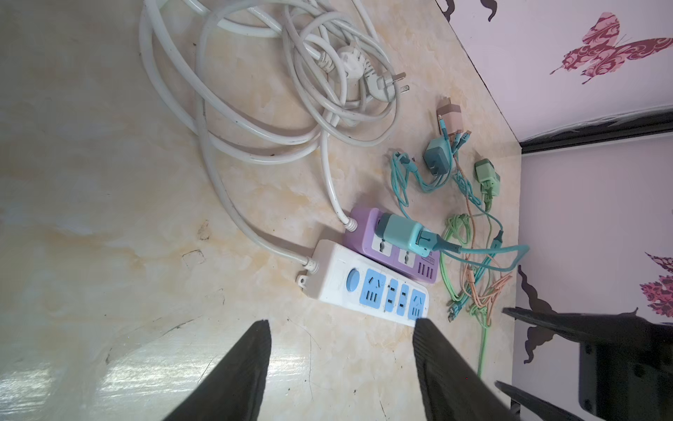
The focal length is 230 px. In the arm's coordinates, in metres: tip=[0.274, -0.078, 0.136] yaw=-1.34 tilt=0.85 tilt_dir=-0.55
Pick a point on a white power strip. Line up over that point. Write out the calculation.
White power strip: at (351, 282)
Where the gripper would land: (239, 279)
Error right in the image: about 0.095 m
Error up in the image: about -0.011 m
Image right, in the arm's axes = (cos(yaw), sin(yaw)) = (cos(-1.34), sin(-1.34)) = (0.229, -0.973)
Image up, in the arm's axes = (-sin(yaw), cos(yaw)) = (0.973, 0.229)
Move = error right * image right + error up * image up = 0.095 * (0.229, -0.973) + (-0.011) * (0.973, 0.229) = (0.011, -0.095) m
Target = tip + move = (0.274, -0.078) + (0.011, -0.095) = (0.285, -0.173) m
Distance to move = sqrt(0.011^2 + (-0.095)^2) = 0.096 m
Lined up to begin with (within 0.02 m)? 0.096 >= 0.02, so no
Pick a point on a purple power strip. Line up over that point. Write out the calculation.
Purple power strip: at (414, 266)
Where the gripper would land: (239, 279)
Error right in the image: about 0.207 m
Error up in the image: about -0.008 m, ignoring height (the point only appears above the landing spot because of the viewpoint)
Image right, in the arm's axes = (cos(yaw), sin(yaw)) = (cos(-1.34), sin(-1.34)) = (0.229, -0.973)
Image up, in the arm's axes = (-sin(yaw), cos(yaw)) = (0.973, 0.229)
Move = error right * image right + error up * image up = 0.207 * (0.229, -0.973) + (-0.008) * (0.973, 0.229) = (0.040, -0.203) m
Target = tip + move = (0.274, -0.078) + (0.040, -0.203) = (0.314, -0.281) m
Distance to move = sqrt(0.040^2 + (-0.203)^2) = 0.207 m
Lined up to begin with (within 0.02 m)? 0.207 >= 0.02, so no
